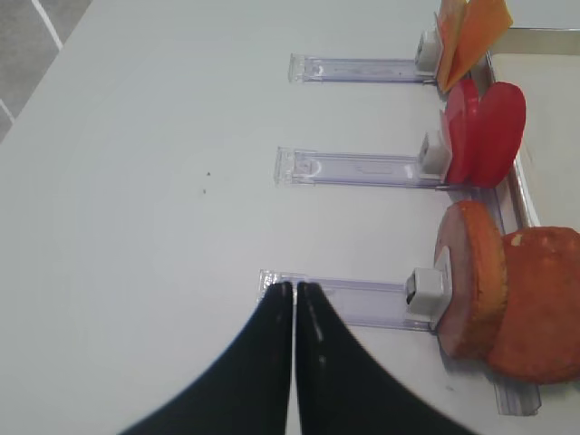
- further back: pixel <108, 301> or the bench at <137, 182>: bench at <137, 182>
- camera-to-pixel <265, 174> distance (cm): 40.7
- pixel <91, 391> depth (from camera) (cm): 30.3
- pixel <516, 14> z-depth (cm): 52.3
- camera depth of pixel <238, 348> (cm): 8.3
